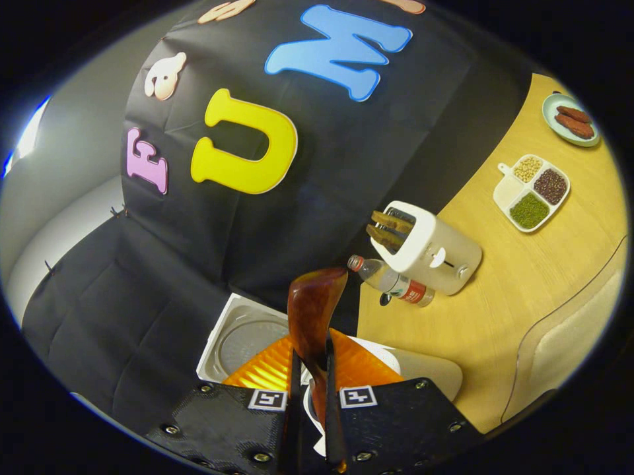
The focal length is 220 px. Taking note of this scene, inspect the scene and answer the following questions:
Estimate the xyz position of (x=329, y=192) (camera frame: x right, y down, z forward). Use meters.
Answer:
(0.034, -0.140, 0.574)

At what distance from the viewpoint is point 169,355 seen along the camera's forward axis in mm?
695

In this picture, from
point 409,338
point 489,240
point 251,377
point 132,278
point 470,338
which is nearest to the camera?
point 251,377

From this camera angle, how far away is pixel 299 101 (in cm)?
42.1

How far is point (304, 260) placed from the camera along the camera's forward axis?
744mm

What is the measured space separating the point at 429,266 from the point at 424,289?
0.129 meters

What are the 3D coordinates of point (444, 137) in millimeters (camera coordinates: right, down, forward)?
(318, -284, 399)

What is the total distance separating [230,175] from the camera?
577mm

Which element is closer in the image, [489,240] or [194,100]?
[489,240]

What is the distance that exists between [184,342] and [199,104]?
45.11 inches

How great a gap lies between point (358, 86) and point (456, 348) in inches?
26.17

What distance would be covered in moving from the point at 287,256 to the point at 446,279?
0.539 m

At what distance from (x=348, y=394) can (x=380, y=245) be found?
40.6 centimetres

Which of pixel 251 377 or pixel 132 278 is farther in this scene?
pixel 132 278

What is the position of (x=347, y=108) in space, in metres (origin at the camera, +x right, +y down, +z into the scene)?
(0.077, -0.354, 0.416)

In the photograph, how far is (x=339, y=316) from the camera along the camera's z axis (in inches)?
33.57

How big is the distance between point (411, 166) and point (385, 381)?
53.5 centimetres

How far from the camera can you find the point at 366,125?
43.6 centimetres

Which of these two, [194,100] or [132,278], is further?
[132,278]

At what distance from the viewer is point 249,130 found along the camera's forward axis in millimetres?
487

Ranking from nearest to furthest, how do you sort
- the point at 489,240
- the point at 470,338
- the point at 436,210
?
the point at 470,338
the point at 489,240
the point at 436,210

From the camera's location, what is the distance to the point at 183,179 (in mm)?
615

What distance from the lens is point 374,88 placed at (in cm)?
36.7
